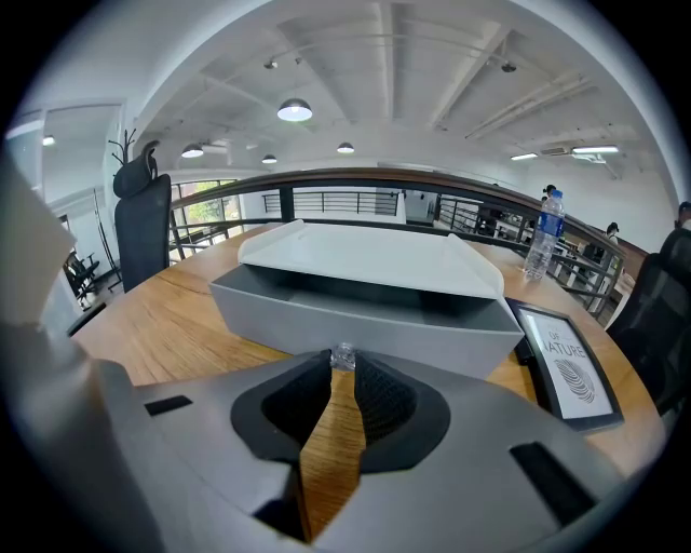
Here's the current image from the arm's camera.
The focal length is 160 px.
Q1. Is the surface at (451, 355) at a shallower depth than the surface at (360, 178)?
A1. Yes

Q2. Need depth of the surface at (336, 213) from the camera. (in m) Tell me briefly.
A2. Somewhere near 5.732 m.

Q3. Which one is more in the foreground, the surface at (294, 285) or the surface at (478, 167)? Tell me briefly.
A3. The surface at (294, 285), I think.

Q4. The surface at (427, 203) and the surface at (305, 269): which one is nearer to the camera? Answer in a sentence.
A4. It's the surface at (305, 269).

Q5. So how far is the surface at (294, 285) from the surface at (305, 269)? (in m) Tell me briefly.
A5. Estimated: 0.078 m.

